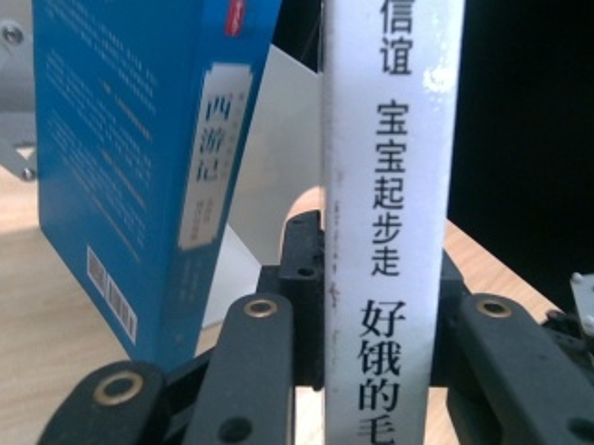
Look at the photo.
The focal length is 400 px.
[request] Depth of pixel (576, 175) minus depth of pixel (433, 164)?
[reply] About 87.1 cm
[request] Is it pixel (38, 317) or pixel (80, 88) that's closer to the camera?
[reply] Pixel (80, 88)
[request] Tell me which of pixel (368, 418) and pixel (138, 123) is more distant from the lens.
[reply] Pixel (138, 123)
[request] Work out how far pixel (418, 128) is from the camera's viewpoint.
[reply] About 6.0 cm
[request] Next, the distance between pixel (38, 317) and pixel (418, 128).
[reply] About 28.7 cm
